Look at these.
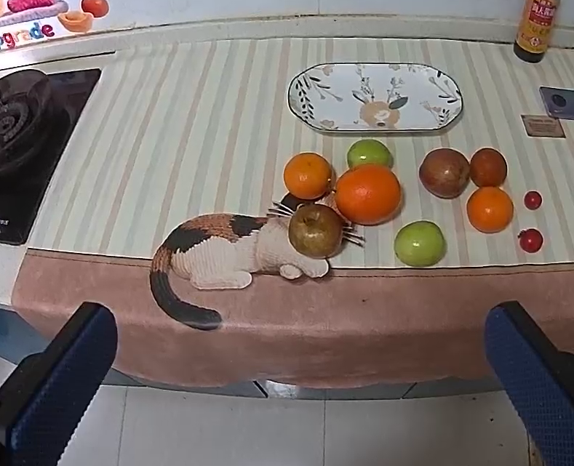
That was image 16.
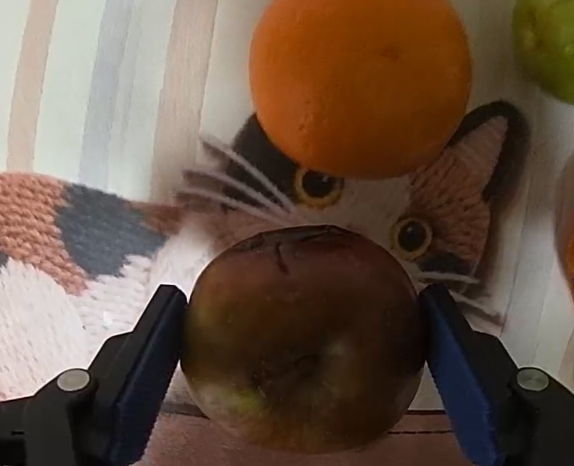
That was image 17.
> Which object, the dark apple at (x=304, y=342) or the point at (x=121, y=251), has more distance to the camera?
The point at (x=121, y=251), I'd say.
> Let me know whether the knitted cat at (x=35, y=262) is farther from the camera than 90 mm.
Yes.
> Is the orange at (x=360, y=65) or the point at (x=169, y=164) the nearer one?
The orange at (x=360, y=65) is closer.
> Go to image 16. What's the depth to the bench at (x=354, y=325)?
It's about 510 mm away.
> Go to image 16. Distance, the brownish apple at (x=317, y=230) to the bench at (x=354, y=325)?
Around 119 mm.
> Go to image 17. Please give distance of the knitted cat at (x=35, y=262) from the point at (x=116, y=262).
approx 36 mm
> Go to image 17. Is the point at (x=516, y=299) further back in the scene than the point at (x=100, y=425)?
Yes.
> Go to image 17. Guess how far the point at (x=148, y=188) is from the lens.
Roughly 151 mm.
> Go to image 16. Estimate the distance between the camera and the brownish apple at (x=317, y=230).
The camera is 519 mm from the brownish apple at (x=317, y=230).
